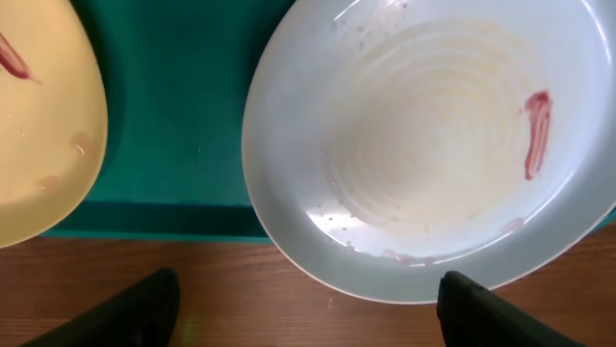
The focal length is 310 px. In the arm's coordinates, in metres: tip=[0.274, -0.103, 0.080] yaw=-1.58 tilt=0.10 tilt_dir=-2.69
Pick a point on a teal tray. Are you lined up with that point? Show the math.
Teal tray: at (178, 47)
Spot straight below the gripper: (302, 162)
Error right in the image ≈ -0.054 m
Error up in the image ≈ 0.055 m
Image right, in the arm's axes = (cos(yaw), sin(yaw)) = (cos(-1.58), sin(-1.58)) = (-0.009, -1.000)
Image up, in the arm's axes = (-sin(yaw), cos(yaw)) = (1.000, -0.009)
Move = error right · image right + error up · image up = -0.054 · (-0.009, -1.000) + 0.055 · (1.000, -0.009) = (0.055, 0.054) m
Goal = tip + move = (0.274, -0.103) + (0.055, 0.054) = (0.329, -0.049) m
Length of the move = √(0.055² + 0.054²) = 0.077 m
Lined up (within 0.02 m)? 0.077 ≥ 0.02, so no
